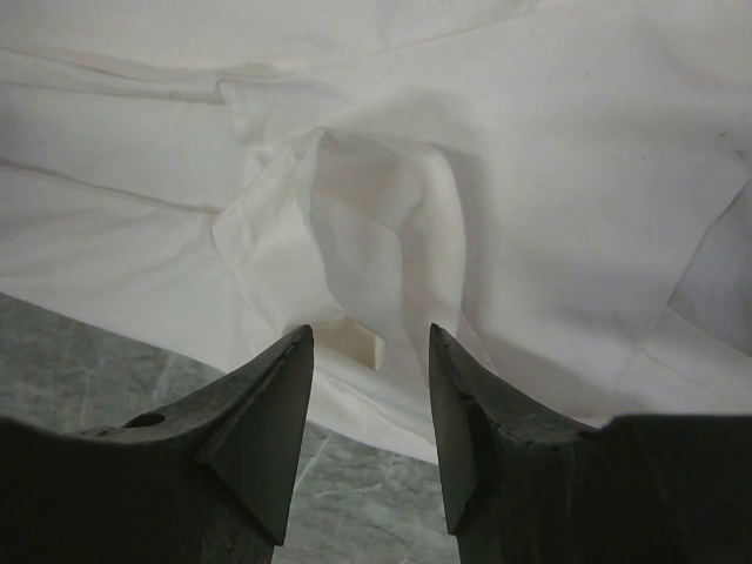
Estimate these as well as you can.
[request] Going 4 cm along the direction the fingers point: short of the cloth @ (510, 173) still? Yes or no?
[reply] yes
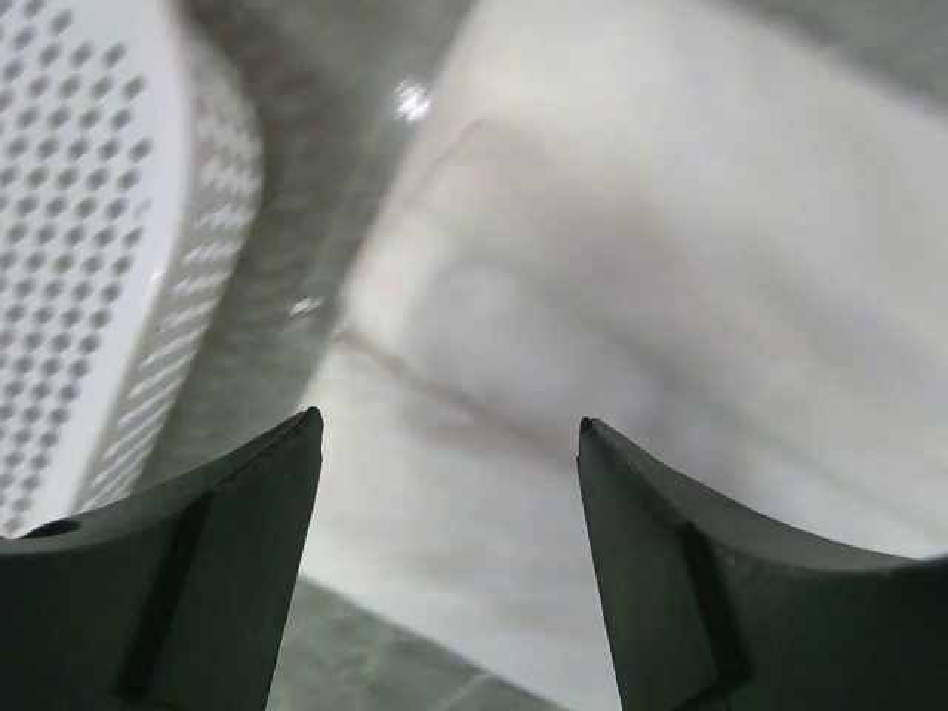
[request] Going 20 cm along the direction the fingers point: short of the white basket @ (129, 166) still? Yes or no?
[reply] no
